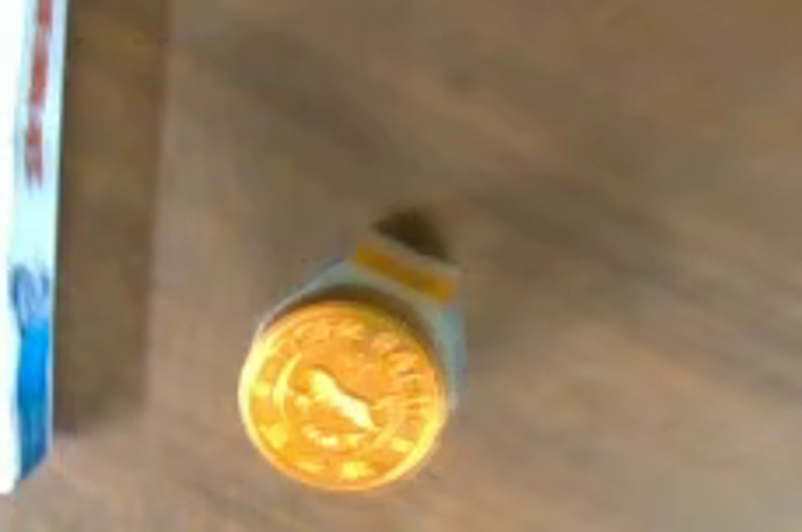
Let me know the depth of the gold-lidded jar. Tell me briefly.
The gold-lidded jar sits about 21.5cm away.
Test: the gold-lidded jar width greater than 10cm? Answer yes or no.
No
